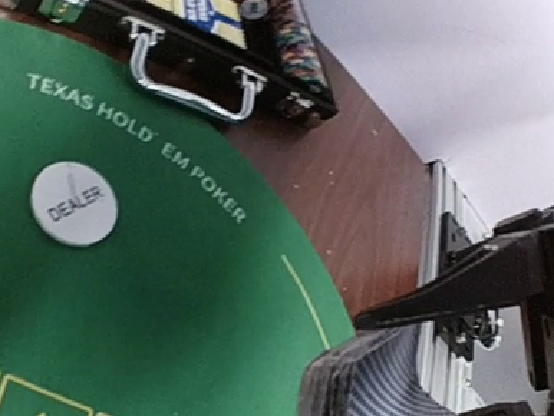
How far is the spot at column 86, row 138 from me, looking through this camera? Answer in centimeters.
25.9 cm or so.

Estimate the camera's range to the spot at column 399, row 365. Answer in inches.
It's about 6.2 in away.

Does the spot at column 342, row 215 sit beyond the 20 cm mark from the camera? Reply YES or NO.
YES

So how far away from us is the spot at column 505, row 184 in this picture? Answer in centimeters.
68.3 cm, roughly.

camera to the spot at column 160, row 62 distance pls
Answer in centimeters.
33.6 cm, roughly.

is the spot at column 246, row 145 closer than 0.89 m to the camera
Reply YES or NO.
YES

